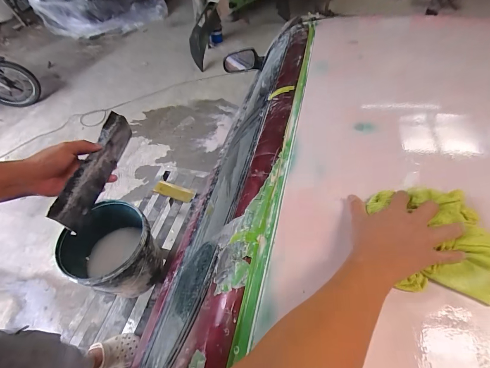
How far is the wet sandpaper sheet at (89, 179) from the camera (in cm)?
48.3
